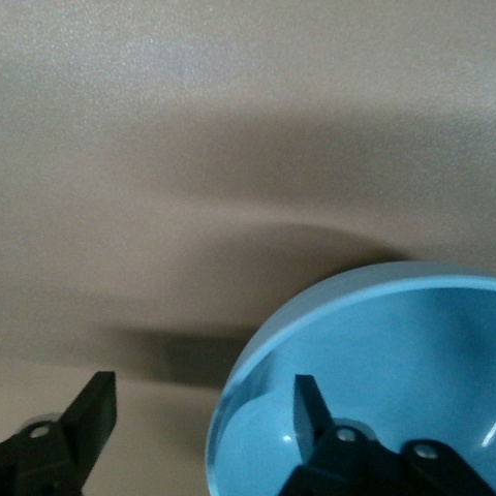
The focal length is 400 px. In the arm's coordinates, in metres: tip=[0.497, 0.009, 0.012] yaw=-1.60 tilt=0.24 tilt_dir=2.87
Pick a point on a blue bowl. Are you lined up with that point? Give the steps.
Blue bowl: at (417, 350)
Spot straight below the gripper: (209, 375)
Error right in the picture ≈ 0.090 m
Error up in the picture ≈ 0.017 m
Picture right, in the arm's axes = (cos(yaw), sin(yaw)) = (cos(-1.60), sin(-1.60)) = (-0.029, -1.000)
Picture up, in the arm's axes = (-sin(yaw), cos(yaw)) = (1.000, -0.029)
Move = error right × picture right + error up × picture up = 0.090 × (-0.029, -1.000) + 0.017 × (1.000, -0.029) = (0.014, -0.090) m
Target = tip + move = (0.497, 0.009) + (0.014, -0.090) = (0.511, -0.081) m
Distance to move = √(0.014² + (-0.090)²) = 0.091 m
Lined up (within 0.02 m)? 0.091 ≥ 0.02, so no
